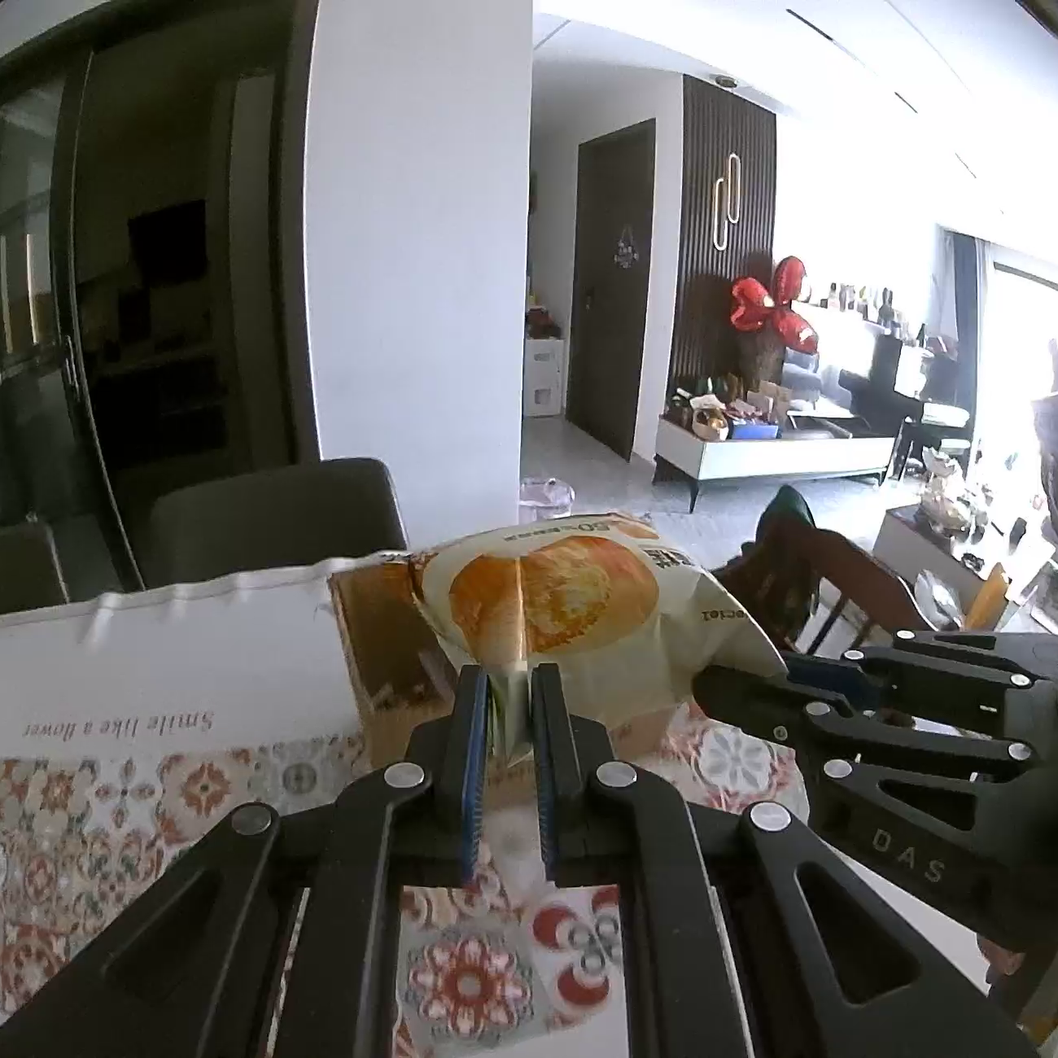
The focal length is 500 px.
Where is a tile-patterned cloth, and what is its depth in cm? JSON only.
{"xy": [544, 960], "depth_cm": 24.6}
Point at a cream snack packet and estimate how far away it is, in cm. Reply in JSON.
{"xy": [584, 592], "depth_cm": 13.5}
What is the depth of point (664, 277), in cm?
221.6
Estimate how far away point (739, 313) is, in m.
2.194
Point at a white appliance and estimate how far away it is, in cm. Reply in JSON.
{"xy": [544, 354], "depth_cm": 339.8}
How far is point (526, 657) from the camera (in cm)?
12.5
